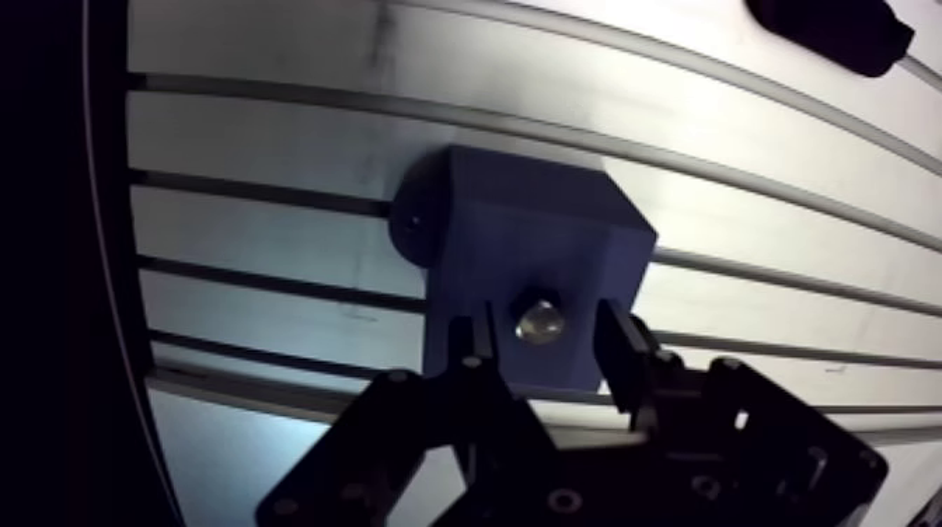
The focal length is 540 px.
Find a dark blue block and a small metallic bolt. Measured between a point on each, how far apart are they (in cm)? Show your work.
Dark blue block: pixel (547, 231), depth ≈ 17.8 cm
Small metallic bolt: pixel (541, 323), depth ≈ 18.6 cm
Difference across the image ≈ 3.1 cm
Depth difference = 18.6 - 17.8 = 0.8 cm
Total distance = √(difference across the image² + depth difference²) = √(3.1² + 0.8²) = 3.2 cm
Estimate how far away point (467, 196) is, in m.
0.175
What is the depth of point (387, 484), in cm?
11.3
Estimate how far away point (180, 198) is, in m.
0.246
